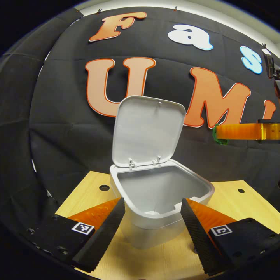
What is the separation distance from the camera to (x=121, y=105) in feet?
0.86

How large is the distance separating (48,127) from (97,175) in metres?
0.44

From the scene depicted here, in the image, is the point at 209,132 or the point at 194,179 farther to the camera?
the point at 209,132

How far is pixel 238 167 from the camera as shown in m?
0.64

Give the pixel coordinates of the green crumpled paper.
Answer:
[223, 141]

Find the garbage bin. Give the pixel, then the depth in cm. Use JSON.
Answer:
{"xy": [157, 217], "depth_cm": 16.1}

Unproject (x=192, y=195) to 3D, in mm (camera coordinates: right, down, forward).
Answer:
(156, 189, 320)

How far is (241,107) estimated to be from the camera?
46.9 centimetres

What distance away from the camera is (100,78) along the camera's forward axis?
1.568 ft

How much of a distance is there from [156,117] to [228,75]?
1.649 ft

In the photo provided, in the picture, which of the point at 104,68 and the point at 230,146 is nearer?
the point at 104,68

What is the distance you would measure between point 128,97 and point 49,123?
0.52m

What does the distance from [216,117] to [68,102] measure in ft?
2.35

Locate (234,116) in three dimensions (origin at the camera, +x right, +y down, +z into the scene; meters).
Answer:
(0.473, -0.140, 0.493)

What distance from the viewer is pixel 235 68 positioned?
402mm

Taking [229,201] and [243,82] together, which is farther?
[229,201]

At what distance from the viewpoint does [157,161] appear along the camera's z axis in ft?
1.28

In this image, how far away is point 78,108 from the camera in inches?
21.18

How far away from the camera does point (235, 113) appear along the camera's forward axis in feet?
1.59
